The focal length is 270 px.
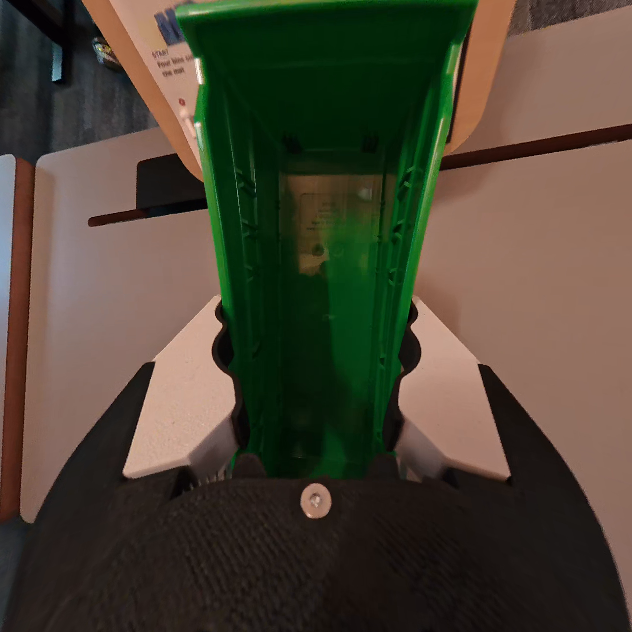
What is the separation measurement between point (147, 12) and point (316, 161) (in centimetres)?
20.6

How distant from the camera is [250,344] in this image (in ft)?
0.488

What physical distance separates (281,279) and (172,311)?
36.1 centimetres

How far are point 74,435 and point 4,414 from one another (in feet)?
0.517

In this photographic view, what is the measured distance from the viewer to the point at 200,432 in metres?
0.065

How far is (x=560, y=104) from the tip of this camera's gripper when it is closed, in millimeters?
465

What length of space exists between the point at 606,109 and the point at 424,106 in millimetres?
426

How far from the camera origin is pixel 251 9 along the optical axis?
97mm

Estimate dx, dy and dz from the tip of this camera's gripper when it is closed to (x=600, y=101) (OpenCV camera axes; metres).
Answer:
(0.366, -0.262, 0.188)

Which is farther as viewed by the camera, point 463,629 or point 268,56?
point 268,56

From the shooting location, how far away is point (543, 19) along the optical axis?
1.028m

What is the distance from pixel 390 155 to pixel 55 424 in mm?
731

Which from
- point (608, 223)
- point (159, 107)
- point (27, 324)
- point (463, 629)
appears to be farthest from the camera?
point (27, 324)

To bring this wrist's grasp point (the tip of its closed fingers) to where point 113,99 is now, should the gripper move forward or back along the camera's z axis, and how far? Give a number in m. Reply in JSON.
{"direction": "forward", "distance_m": 1.344}

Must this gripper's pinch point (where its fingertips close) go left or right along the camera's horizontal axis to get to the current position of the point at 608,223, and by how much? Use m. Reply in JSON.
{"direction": "right", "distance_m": 0.365}

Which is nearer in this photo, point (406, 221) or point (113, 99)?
point (406, 221)

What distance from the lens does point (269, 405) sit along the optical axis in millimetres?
186

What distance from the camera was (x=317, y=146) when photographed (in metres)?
0.181

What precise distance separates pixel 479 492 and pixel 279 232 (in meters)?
0.176

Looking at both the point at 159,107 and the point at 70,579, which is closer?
the point at 70,579

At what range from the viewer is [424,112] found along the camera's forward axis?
11.8cm

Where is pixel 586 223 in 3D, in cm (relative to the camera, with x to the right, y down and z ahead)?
(34.3, -11.8, 33.7)

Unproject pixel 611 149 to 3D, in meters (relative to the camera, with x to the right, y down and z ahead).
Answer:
(0.372, -0.210, 0.335)

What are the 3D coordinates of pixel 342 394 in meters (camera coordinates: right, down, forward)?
(0.021, 0.062, 0.209)

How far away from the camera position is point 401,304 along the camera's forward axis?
0.116 metres

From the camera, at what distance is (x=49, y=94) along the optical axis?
1.624 m

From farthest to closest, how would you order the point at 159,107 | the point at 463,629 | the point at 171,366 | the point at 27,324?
the point at 27,324
the point at 159,107
the point at 171,366
the point at 463,629
